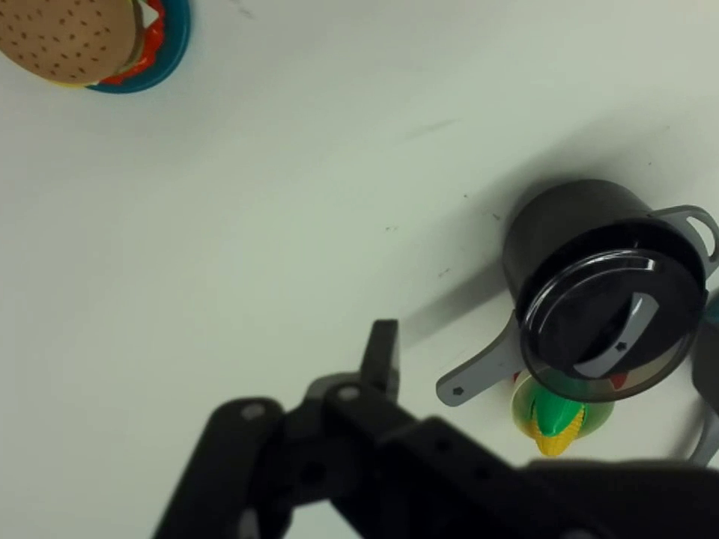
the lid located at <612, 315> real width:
114 millimeters.
